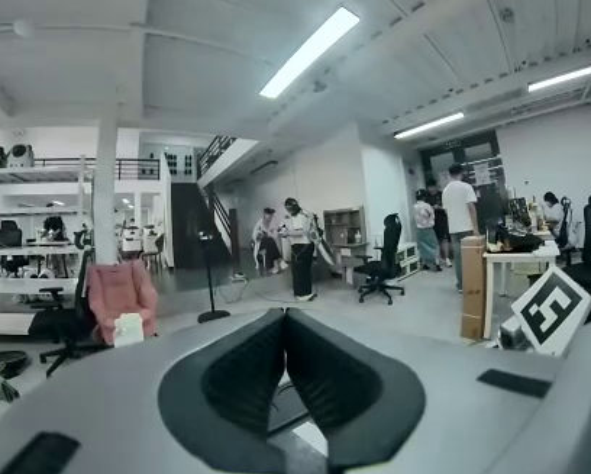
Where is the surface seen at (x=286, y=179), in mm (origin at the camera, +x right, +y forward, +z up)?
(-207, 4794, 1300)

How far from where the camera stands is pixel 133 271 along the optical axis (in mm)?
2041

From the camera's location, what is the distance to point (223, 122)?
2907 mm

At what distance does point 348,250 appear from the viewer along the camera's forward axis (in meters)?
3.54

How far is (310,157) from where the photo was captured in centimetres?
418.4

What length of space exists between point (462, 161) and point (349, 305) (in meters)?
4.07

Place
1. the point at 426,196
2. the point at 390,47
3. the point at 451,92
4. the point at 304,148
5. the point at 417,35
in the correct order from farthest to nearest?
the point at 304,148
the point at 426,196
the point at 451,92
the point at 390,47
the point at 417,35

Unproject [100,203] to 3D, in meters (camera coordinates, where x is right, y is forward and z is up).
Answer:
(-2.332, 2.056, 0.314)

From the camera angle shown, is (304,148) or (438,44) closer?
(438,44)

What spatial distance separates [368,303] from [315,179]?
2505 millimetres

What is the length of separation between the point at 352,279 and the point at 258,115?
119.24 inches

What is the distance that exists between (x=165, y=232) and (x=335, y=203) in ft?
11.59

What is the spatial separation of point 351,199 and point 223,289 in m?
2.53

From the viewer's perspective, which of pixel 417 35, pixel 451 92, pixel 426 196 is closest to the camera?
pixel 417 35

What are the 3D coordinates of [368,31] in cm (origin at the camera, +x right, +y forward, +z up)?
(71.9, 143.6, 185.3)

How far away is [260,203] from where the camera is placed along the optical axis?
216.71 inches

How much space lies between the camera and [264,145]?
3711 mm

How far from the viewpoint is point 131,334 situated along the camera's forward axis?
65.0cm

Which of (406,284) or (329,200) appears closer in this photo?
(406,284)

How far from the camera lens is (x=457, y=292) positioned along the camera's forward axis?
264.8cm

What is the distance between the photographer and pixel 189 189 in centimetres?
547.5

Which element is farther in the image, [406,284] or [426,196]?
[426,196]

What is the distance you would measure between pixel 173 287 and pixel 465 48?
16.226 feet
